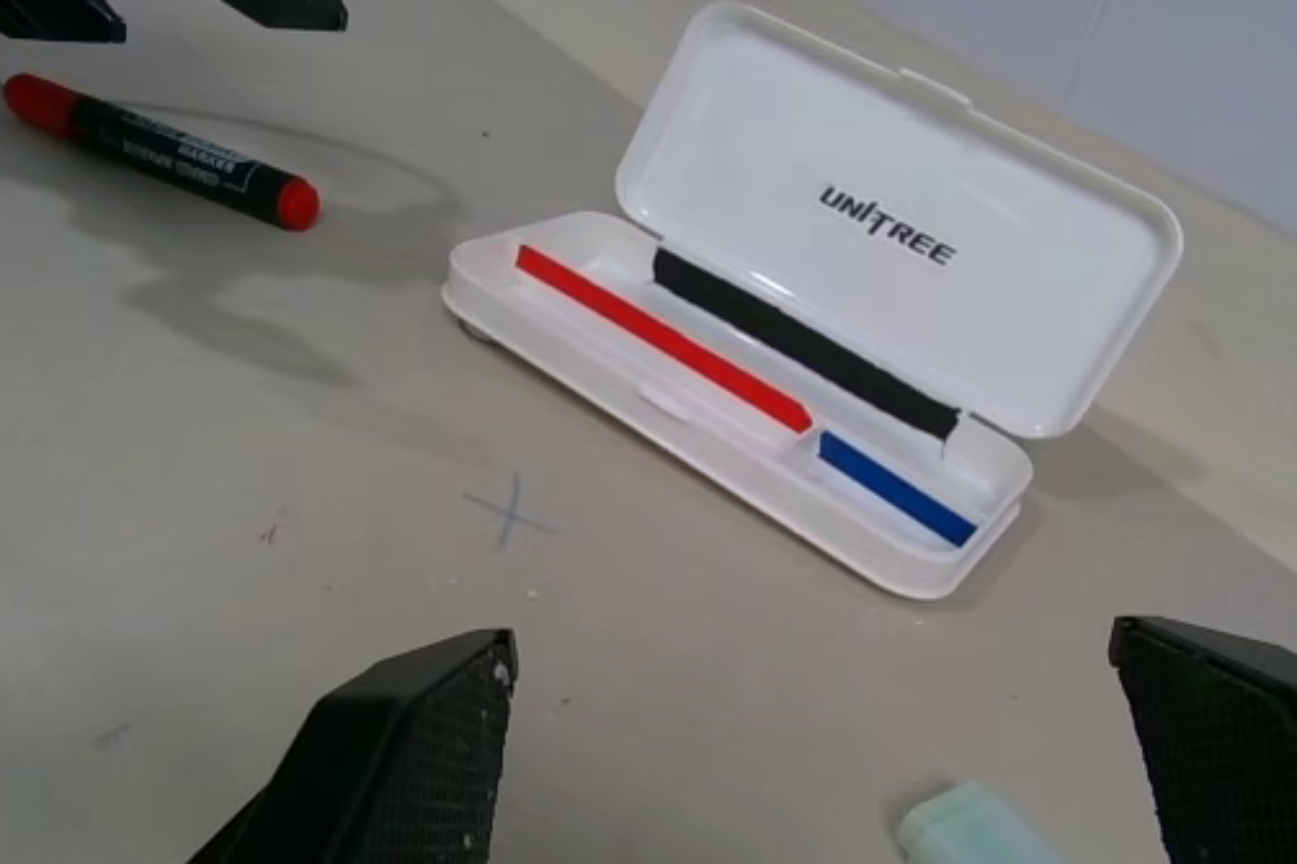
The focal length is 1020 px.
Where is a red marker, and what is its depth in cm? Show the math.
Location: (158, 150)
Endpoints: (0, 87), (319, 214)
Span in pixels = √((319 − 0)² + (214 − 87)²) = 343 px
True span ≈ 12.4 cm
Depth = focal length × true span ÷ span in pixels = 1020 × 12.4 ÷ 343 = 36.9 cm
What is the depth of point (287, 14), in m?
0.291
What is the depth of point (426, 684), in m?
0.080
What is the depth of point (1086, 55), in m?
0.752
